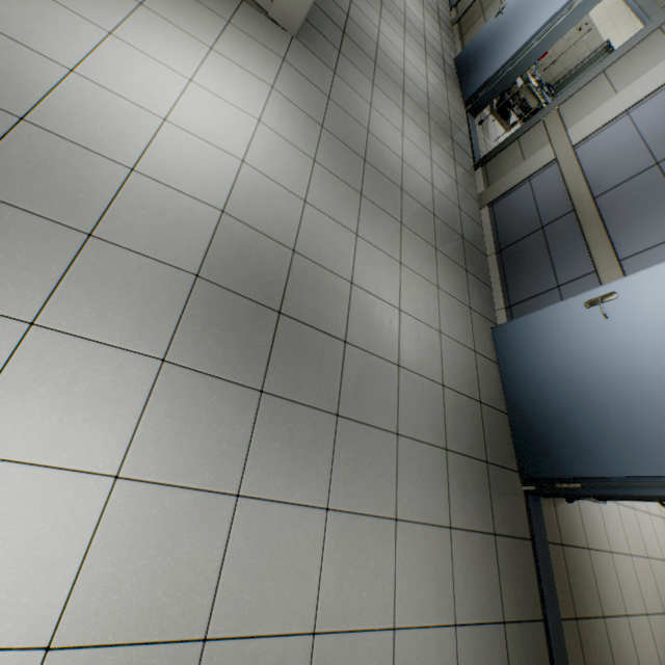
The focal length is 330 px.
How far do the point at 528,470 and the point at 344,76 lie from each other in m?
4.27

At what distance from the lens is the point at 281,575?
151cm

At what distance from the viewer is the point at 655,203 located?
112 inches

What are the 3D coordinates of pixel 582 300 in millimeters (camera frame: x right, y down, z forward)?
(2117, -268, 2816)

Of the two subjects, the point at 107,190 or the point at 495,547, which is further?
the point at 495,547

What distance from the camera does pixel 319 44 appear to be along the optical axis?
3.51 meters

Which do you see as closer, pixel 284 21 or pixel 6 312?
pixel 6 312

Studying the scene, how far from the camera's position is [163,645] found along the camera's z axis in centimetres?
120

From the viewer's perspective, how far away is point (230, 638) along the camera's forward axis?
1.32 meters

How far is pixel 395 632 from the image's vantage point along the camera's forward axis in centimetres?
173

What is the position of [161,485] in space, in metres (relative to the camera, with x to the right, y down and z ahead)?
(-0.70, 0.63, 1.37)

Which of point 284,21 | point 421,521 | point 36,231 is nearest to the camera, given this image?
point 36,231

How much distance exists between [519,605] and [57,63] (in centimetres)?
448

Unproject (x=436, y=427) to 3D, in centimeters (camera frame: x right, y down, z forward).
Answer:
(78, 71, 248)

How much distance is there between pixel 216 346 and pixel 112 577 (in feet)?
3.20

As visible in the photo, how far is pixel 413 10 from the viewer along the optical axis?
6070 millimetres

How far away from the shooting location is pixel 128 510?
128 centimetres

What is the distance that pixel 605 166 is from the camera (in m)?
3.33

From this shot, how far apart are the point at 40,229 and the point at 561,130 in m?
5.01

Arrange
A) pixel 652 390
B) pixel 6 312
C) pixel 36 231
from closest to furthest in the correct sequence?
pixel 6 312, pixel 36 231, pixel 652 390

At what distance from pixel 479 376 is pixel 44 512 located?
3.04m

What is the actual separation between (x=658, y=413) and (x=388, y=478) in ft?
6.19

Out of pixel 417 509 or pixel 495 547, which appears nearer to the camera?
pixel 417 509
